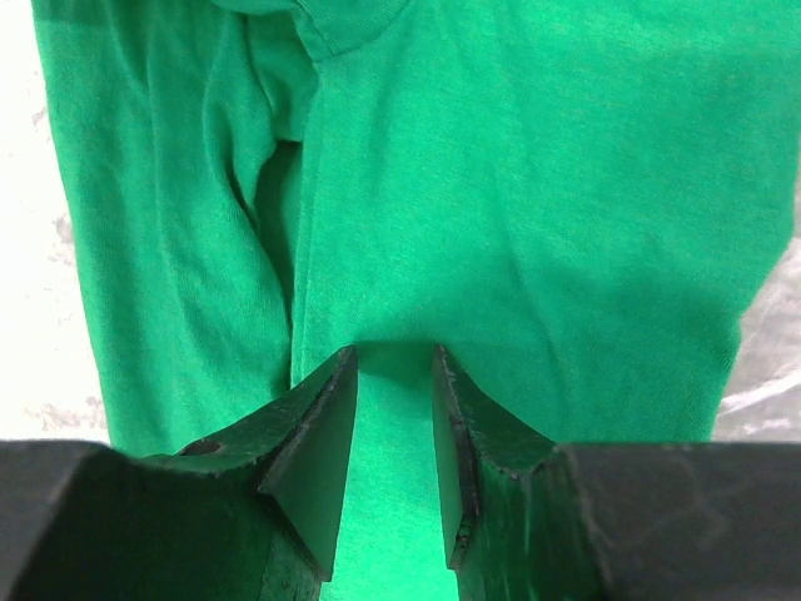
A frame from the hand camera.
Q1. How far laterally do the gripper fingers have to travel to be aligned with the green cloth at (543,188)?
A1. Right: 39 mm.

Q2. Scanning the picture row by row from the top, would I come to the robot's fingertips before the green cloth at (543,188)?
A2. No.

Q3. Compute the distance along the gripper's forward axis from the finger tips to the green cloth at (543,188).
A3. Approx. 20 mm.

